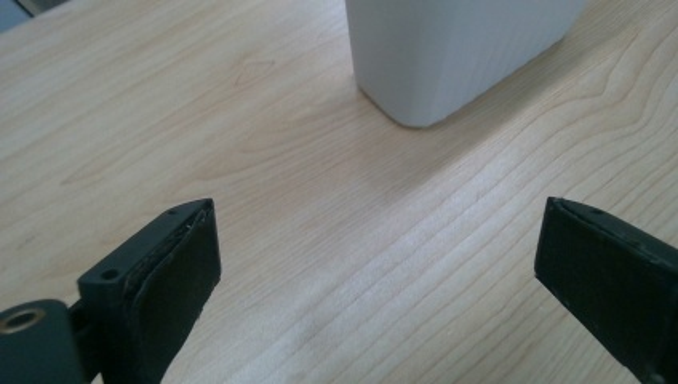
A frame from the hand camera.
What's the camera depth reading for the surface at x=442, y=228? Tell me briefly.
Answer: About 18.1 cm from the camera.
What is the depth value of the surface at x=466, y=120? Tell me briefly.
Answer: Approximately 20.8 cm.
Say the depth of the surface at x=40, y=271. Tell me briefly.
Answer: About 19.1 cm.
ok so the surface at x=638, y=292 and the surface at x=539, y=15, which one is further away from the camera in this shot
Tell me briefly.
Answer: The surface at x=539, y=15 is the more distant one.
In the actual world, the surface at x=438, y=317 is how far from the surface at x=40, y=271? Tell me briefly.
Answer: ~21.5 cm
please estimate depth for the surface at x=438, y=317
Tell me briefly.
Answer: 16.2 cm, roughly.
What is the distance between the camera and the surface at x=243, y=80? Tell me briefly.
Answer: The surface at x=243, y=80 sits about 24.0 cm away.
